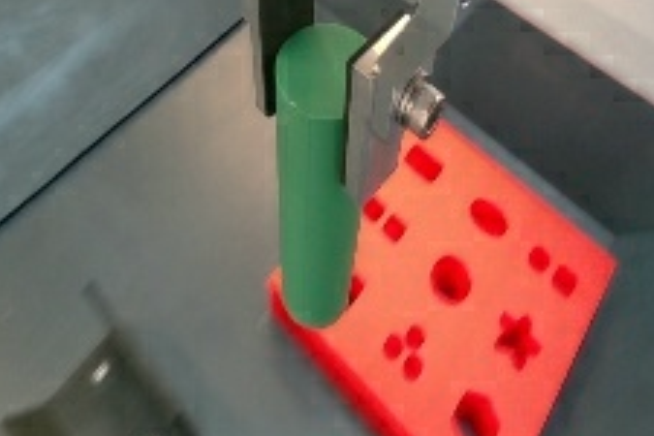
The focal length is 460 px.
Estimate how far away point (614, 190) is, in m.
0.463
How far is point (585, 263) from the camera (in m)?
0.416
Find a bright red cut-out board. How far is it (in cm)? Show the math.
Location: (475, 300)
Opposite edges: (367, 419), (562, 219)
Span in the image = √((562 - 367)² + (419 - 219)²) = 279 px
True span ≈ 23.8 cm
Depth = focal length · true span / span in the image = 460 · 23.8 / 279 = 39.2 cm
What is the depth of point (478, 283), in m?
0.406
